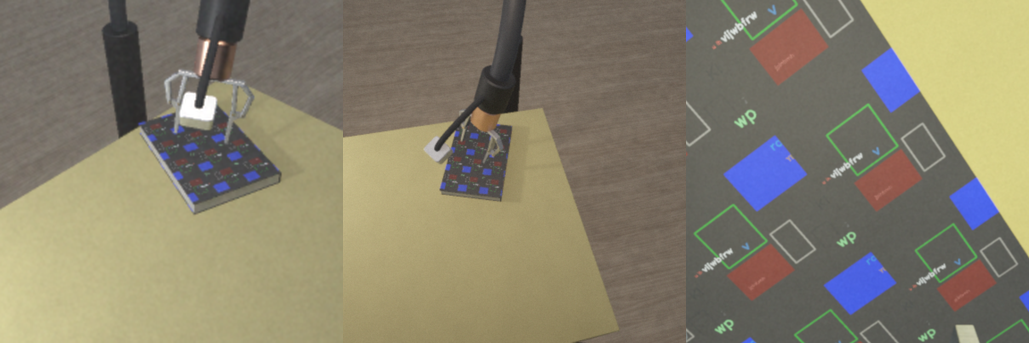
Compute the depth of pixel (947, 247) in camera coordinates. approximately 166mm
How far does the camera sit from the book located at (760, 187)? approximately 144mm
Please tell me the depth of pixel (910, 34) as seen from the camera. approximately 159mm
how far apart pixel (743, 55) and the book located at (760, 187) approximately 43mm
